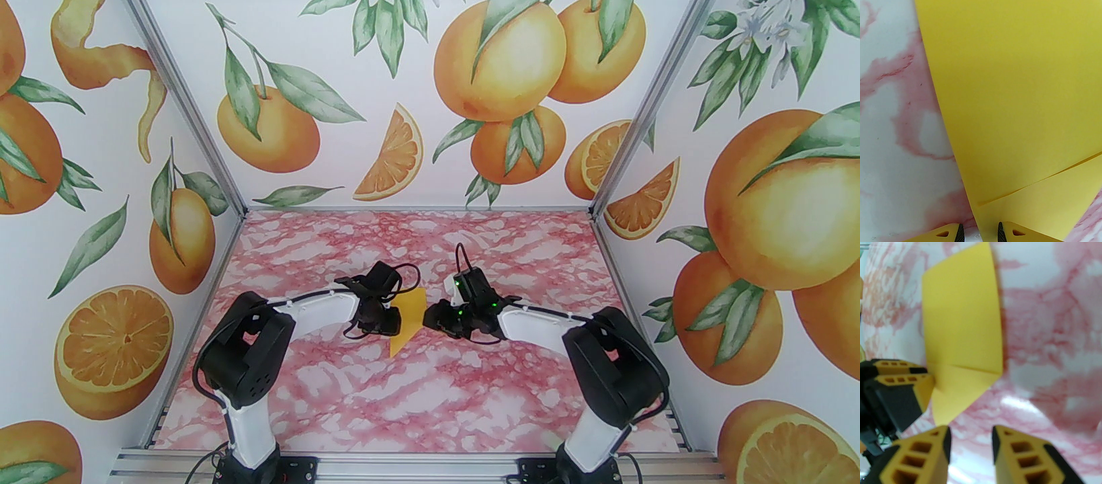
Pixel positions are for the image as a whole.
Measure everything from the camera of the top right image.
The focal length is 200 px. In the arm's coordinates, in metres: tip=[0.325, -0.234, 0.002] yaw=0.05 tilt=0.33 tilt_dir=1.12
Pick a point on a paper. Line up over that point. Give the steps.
Paper: pixel (1020, 84)
Spot straight below the gripper: (968, 223)
Error right in the picture ≈ 0.022 m
Error up in the picture ≈ 0.067 m
Picture right, in the arm's axes = (cos(yaw), sin(yaw)) = (cos(0.05), sin(0.05)) = (0.999, 0.050)
Picture up, in the arm's axes = (-sin(yaw), cos(yaw)) = (-0.050, 0.999)
Move = error right · picture right + error up · picture up = 0.022 · (0.999, 0.050) + 0.067 · (-0.050, 0.999) = (0.019, 0.068) m
New position = tip + move = (0.325, -0.234) + (0.019, 0.068) = (0.344, -0.166) m
Distance to move = √(0.019² + 0.068²) = 0.071 m
Lined up before the move (within 0.02 m)? 0.071 ≥ 0.02, so no
